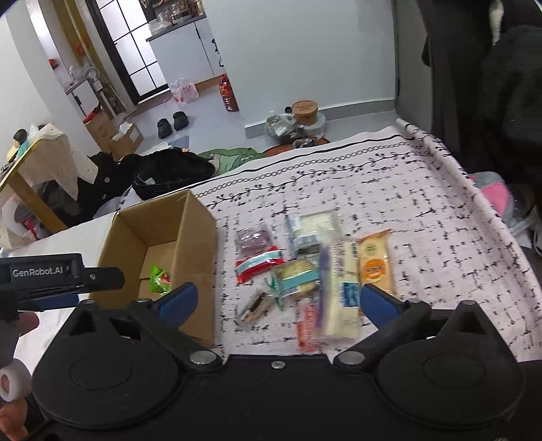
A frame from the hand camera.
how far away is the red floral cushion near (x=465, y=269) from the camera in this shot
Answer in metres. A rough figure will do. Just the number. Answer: Red floral cushion not visible
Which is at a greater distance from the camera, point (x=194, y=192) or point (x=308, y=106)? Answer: point (x=308, y=106)
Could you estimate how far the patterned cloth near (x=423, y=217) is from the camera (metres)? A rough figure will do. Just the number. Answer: 0.31
